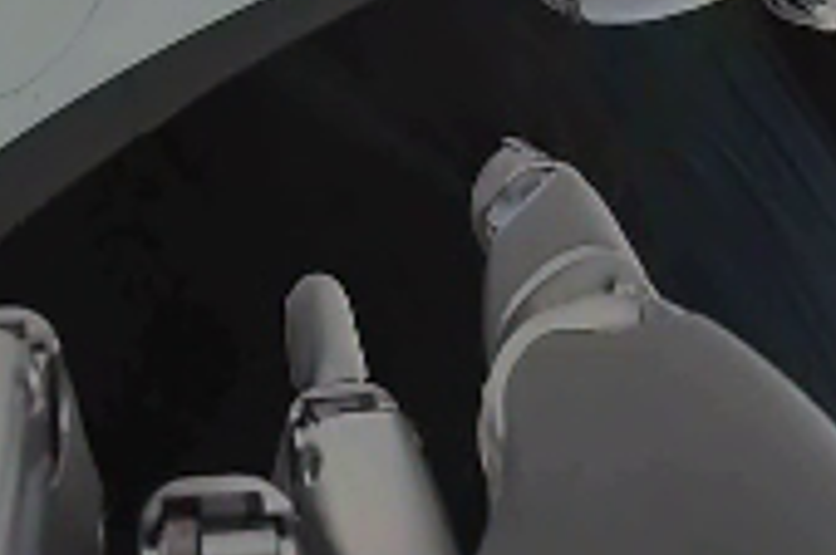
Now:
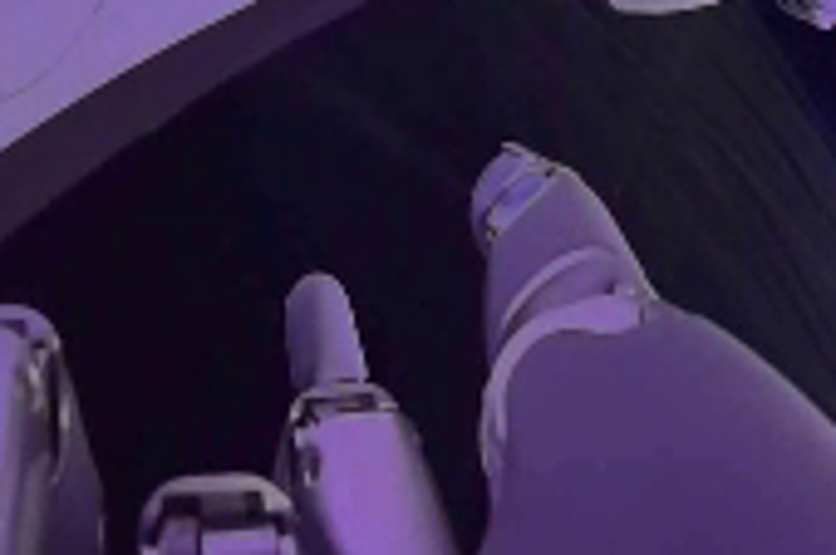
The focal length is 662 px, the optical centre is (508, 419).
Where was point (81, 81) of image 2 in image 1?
[78, 79]
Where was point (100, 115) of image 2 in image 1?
[98, 114]
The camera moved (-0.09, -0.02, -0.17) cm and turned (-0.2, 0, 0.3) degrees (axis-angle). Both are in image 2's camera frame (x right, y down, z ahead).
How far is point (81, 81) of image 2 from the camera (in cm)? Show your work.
Same point in image 1: (78, 79)
Lens distortion: too large to triangulate
Depth by eye ≈ 21.1 cm
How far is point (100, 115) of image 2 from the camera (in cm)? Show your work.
Same point in image 1: (98, 114)
Lens distortion: too large to triangulate
Depth by eye ≈ 26.5 cm
